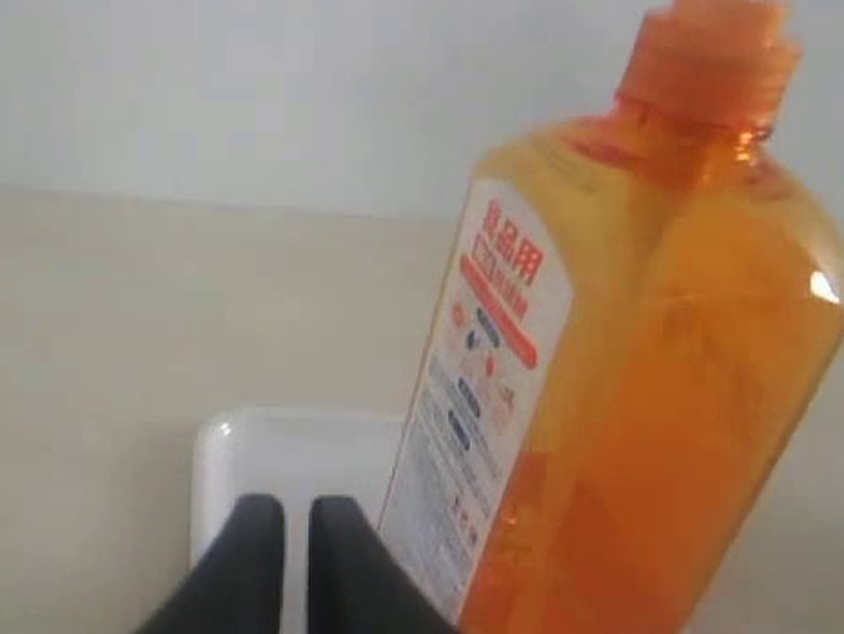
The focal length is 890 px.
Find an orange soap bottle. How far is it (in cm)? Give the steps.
Pixel: (623, 413)
Edge pixels: (456, 237), (798, 425)
Apparent size = √((798 - 456)² + (425 - 237)²) = 390 px
Physical size ≈ 9.4 cm
Distance = focal length · physical size / apparent size = 890 · 9.4 / 390 = 21.5 cm
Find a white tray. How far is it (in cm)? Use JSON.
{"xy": [280, 456], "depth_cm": 43.4}
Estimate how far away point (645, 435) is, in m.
0.208
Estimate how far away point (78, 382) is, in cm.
46.9
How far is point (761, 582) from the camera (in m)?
0.402
